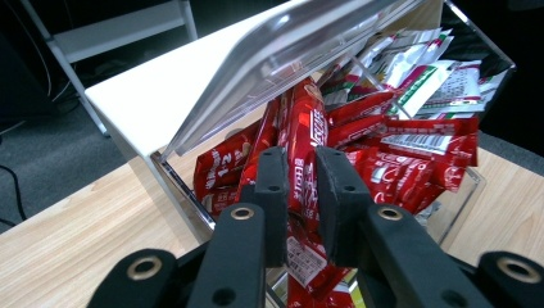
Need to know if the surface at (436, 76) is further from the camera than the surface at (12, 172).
no
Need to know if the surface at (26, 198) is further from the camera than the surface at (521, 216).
yes
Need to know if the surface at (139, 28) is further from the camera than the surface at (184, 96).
yes
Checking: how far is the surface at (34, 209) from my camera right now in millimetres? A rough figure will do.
1147
